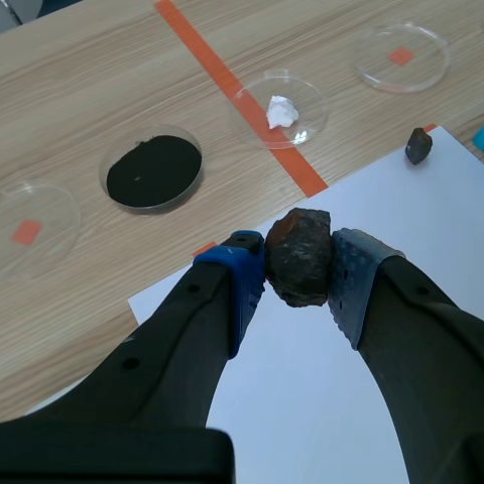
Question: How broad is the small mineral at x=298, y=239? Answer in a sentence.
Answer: Side to side, the width of the small mineral at x=298, y=239 is about 2.1 cm.

